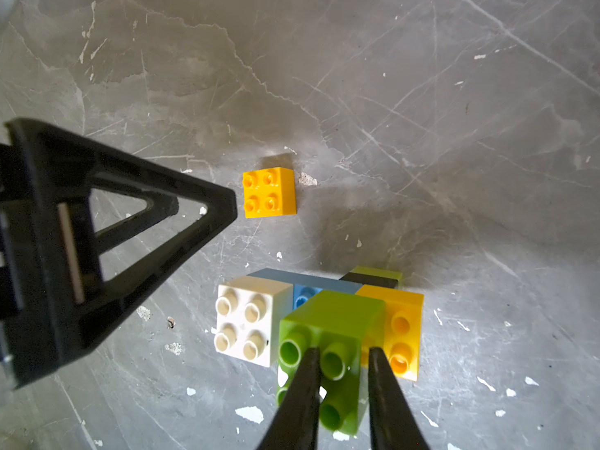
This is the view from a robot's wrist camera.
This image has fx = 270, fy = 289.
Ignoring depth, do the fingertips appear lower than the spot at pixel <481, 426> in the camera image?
No
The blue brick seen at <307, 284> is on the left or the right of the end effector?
Left
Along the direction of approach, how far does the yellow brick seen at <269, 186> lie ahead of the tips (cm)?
10.2 cm
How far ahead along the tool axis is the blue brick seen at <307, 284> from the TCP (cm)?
3.9 cm
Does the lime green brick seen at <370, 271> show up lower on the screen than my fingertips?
No
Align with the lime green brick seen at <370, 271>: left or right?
Right
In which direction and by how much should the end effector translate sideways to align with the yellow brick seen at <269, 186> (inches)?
Left 1.9 in
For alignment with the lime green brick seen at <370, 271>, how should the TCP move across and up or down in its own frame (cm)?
Right 1.7 cm, then down 2.1 cm
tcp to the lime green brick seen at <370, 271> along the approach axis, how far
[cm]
7.1 cm
